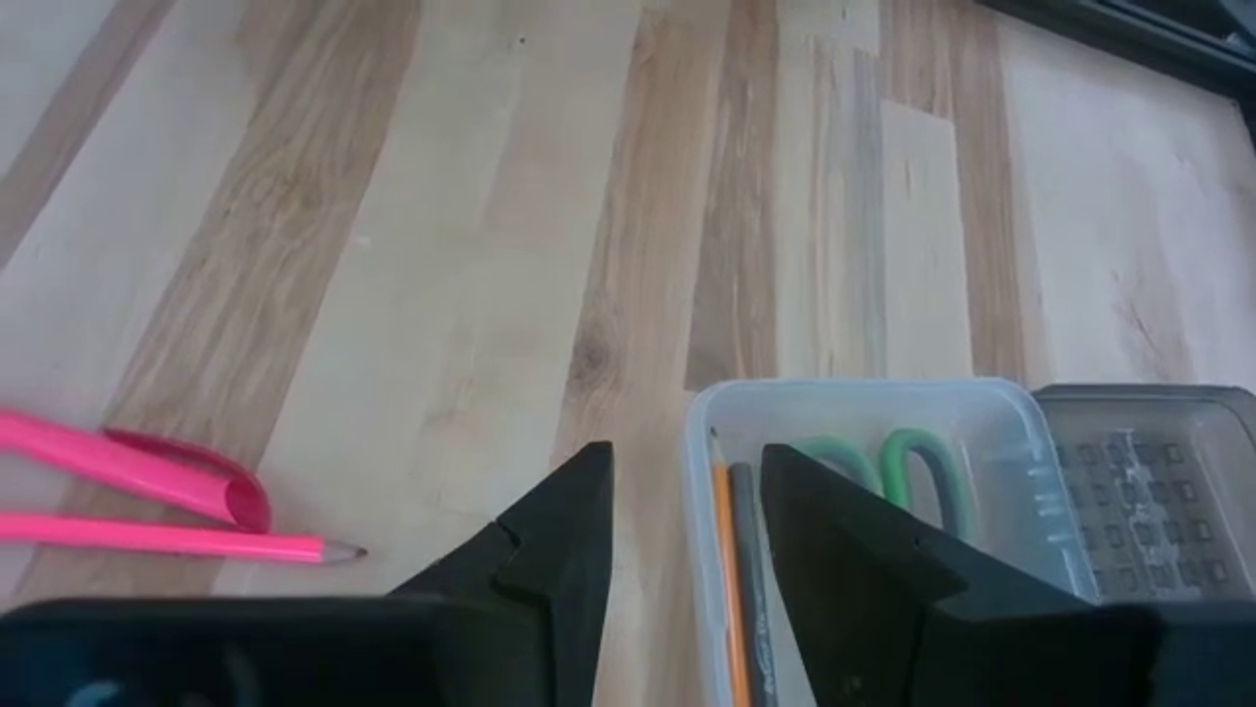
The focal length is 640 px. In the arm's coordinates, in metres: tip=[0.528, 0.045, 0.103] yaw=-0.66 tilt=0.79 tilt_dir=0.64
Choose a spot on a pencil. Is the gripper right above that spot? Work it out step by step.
Pencil: pixel (24, 527)
Going straight down, the gripper lands at: (573, 543)
Gap right in the picture ≈ -0.149 m
Gap up in the picture ≈ -0.002 m
Picture right, in the arm's axes = (cos(yaw), sin(yaw)) = (cos(-0.66), sin(-0.66)) = (0.790, -0.613)
Picture up, in the arm's axes = (-sin(yaw), cos(yaw)) = (0.613, 0.790)
Move = gap right × picture right + gap up × picture up = -0.149 × (0.790, -0.613) + (-0.002) × (0.613, 0.790) = (-0.119, 0.090) m
Goal = tip + move = (0.528, 0.045) + (-0.119, 0.090) = (0.409, 0.135) m
Length of the move = √((-0.119)² + 0.090²) = 0.149 m
Lined up (within 0.02 m)? 0.149 ≥ 0.02, so no
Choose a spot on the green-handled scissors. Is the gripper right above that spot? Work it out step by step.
Green-handled scissors: pixel (909, 440)
Going straight down, the gripper lands at: (573, 543)
Gap right in the picture ≈ 0.122 m
Gap up in the picture ≈ 0.039 m
Picture right, in the arm's axes = (cos(yaw), sin(yaw)) = (cos(-0.66), sin(-0.66)) = (0.790, -0.613)
Picture up, in the arm's axes = (-sin(yaw), cos(yaw)) = (0.613, 0.790)
Move = gap right × picture right + gap up × picture up = 0.122 × (0.790, -0.613) + 0.039 × (0.613, 0.790) = (0.120, -0.044) m
Goal = tip + move = (0.528, 0.045) + (0.120, -0.044) = (0.648, 0.001) m
Length of the move = √(0.120² + (-0.044)²) = 0.128 m
Lined up (within 0.02 m)? 0.128 ≥ 0.02, so no
